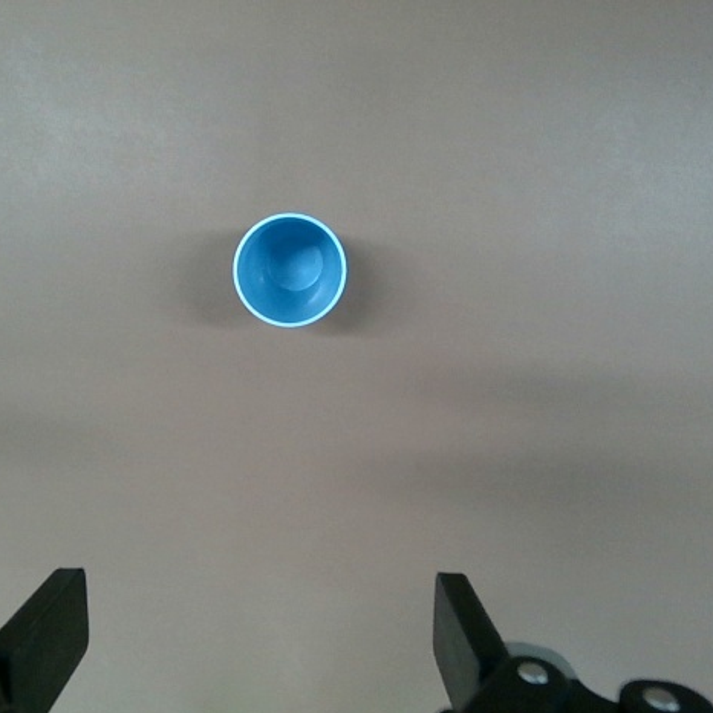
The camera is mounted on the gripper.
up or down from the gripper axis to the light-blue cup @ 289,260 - up
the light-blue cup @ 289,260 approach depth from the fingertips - 0.361 m
